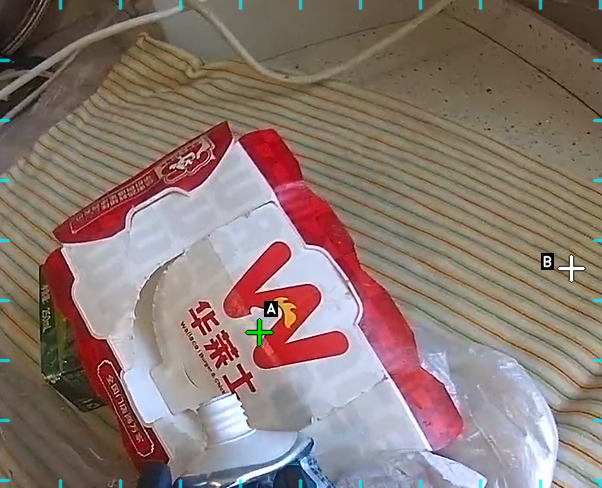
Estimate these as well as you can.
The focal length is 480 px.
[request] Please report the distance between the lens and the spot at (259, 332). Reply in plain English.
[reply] I'd estimate 149 mm.
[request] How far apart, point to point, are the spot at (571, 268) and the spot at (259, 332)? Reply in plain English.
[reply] It comes to 180 mm.
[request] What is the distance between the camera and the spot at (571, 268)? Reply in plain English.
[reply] 229 mm.
